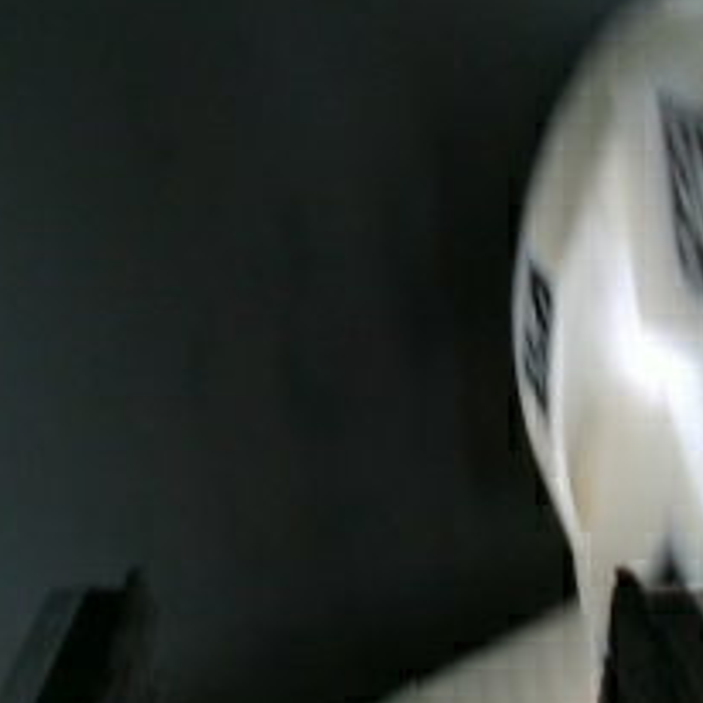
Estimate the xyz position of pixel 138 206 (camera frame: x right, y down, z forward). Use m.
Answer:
(-0.065, -0.025, 0.163)

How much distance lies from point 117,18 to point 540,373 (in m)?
0.133

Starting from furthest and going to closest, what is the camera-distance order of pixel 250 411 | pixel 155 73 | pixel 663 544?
pixel 250 411 → pixel 155 73 → pixel 663 544

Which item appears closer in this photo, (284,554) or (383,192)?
(383,192)

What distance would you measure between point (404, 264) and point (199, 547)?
0.294 ft

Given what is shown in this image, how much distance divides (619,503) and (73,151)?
0.165 metres

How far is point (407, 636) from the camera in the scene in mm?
199

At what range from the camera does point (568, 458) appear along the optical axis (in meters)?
0.154

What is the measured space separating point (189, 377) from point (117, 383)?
23 millimetres

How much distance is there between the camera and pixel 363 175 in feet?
0.538

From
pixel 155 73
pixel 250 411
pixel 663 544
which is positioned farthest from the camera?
pixel 250 411

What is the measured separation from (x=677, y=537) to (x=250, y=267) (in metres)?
0.123

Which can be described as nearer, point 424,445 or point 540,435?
point 540,435

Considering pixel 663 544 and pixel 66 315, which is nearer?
pixel 663 544

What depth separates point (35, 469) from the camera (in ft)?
0.587

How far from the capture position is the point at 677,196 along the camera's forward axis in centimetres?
12.7

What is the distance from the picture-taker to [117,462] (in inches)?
7.08

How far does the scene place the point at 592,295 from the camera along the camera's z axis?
0.474 feet

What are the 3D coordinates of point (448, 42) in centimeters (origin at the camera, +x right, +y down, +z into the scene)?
(2.8, -5.1, 15.7)

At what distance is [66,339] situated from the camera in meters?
0.171

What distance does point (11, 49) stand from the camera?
0.152 metres

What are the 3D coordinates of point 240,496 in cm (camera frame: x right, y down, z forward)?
(-3.8, 2.8, 18.5)

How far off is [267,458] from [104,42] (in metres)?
0.087
